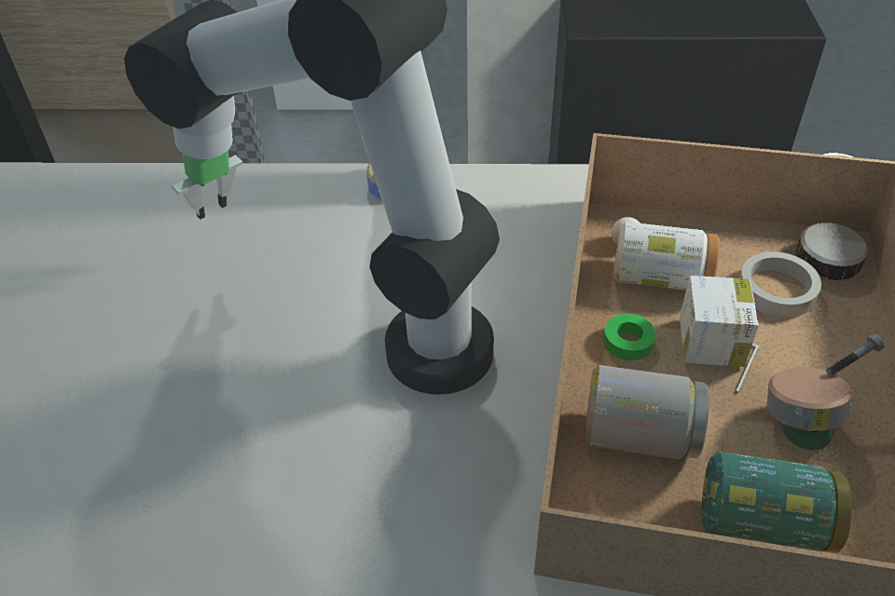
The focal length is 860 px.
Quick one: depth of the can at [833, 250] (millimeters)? 1127 mm.
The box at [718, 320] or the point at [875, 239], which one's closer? The box at [718, 320].
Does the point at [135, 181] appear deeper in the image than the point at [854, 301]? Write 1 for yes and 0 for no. 1
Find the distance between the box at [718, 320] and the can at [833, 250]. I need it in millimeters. 256 mm.
